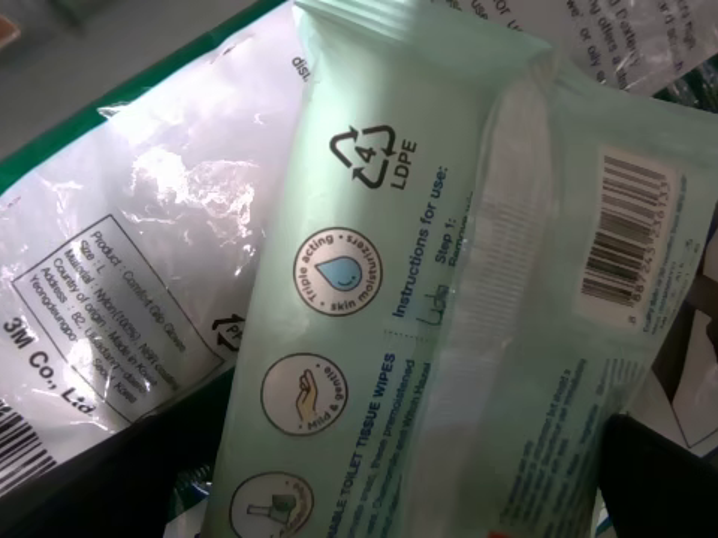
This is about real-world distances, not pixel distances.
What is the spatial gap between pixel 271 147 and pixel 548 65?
0.051 metres

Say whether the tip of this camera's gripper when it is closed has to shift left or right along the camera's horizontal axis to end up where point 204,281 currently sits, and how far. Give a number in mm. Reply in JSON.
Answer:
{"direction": "left", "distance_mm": 33}

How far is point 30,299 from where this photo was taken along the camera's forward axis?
0.295ft

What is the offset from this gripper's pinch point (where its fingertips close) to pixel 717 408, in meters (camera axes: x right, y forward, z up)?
(0.078, 0.011, 0.002)

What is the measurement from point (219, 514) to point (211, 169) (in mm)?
59

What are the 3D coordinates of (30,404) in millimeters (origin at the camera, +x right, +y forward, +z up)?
(-60, 91, -25)

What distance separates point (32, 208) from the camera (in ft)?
0.291

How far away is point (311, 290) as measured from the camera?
76 millimetres

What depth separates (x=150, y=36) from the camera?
83 millimetres

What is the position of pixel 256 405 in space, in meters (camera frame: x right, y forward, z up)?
(-0.016, 0.078, -0.022)

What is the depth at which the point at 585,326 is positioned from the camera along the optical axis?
80mm

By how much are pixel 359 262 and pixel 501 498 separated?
0.156ft

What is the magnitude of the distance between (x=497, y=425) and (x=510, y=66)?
0.198 ft

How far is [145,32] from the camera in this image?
0.082m

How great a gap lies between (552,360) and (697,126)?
0.054 metres

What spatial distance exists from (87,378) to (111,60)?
5.7 cm

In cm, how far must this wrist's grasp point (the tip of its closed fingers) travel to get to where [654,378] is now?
6.0

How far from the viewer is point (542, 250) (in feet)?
0.255

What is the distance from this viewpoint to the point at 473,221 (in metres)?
0.076

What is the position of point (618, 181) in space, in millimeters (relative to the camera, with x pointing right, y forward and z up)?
(45, 81, 15)

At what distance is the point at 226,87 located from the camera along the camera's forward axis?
87 millimetres
